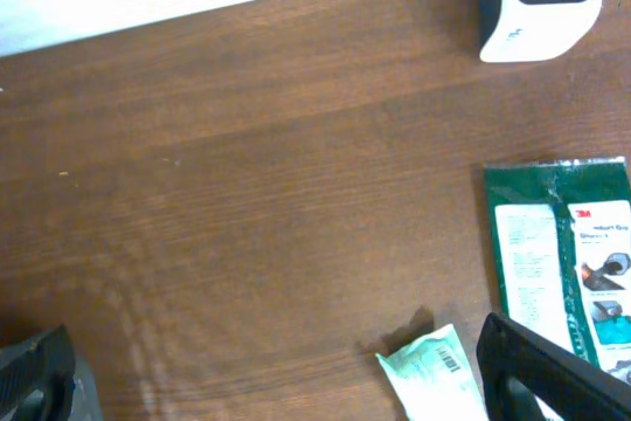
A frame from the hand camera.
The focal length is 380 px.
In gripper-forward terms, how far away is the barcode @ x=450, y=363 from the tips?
Close to 18 centimetres.
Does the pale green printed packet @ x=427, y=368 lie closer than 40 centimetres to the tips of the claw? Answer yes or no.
Yes.
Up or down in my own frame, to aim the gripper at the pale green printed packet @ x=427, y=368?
Move down.
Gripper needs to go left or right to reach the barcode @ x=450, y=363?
I'm going with right.
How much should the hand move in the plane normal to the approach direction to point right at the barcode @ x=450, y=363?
Move 17 centimetres right and 20 centimetres down.
